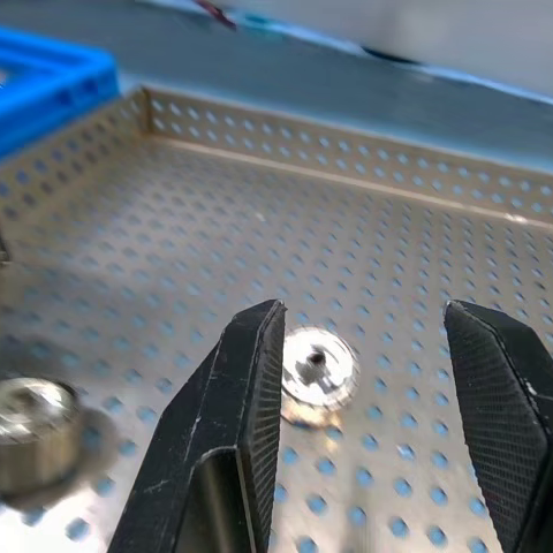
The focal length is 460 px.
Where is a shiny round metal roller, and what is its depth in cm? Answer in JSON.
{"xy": [21, 425], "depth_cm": 15.2}
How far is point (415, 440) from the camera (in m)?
0.190
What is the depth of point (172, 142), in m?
0.355
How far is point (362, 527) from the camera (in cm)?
16.1
